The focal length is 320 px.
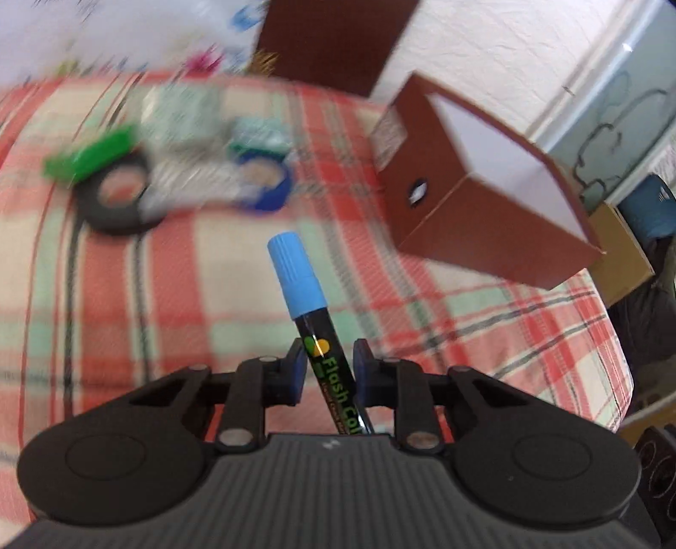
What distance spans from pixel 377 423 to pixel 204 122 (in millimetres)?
238

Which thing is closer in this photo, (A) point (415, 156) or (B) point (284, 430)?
(B) point (284, 430)

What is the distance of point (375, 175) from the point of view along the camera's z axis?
0.321 metres

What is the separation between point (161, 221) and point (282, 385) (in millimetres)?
159

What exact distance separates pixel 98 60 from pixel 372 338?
45.4 cm

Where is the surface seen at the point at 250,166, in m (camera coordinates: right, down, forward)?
(-0.068, -0.085, 0.233)

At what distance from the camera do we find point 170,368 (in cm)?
14.6

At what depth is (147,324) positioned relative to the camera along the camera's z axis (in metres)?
0.153

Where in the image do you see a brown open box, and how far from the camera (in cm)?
(486, 185), 19.8 cm

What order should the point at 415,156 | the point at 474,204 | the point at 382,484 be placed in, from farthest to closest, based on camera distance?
the point at 415,156
the point at 474,204
the point at 382,484

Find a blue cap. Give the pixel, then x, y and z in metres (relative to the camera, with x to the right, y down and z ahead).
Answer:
(296, 279), at (-0.016, 0.002, 0.126)

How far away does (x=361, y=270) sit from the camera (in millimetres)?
241

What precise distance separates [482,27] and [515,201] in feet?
1.396

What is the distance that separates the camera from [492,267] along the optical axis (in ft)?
0.967

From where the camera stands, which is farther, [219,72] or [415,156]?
[219,72]

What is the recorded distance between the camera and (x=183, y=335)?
0.159 meters

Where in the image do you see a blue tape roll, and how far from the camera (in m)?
(264,181), 0.230 m

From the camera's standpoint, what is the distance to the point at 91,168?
154mm

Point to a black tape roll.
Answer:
(120,194)

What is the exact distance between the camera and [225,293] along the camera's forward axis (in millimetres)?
185

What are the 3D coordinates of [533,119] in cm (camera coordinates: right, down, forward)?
(48.0, -37.6, 60.1)
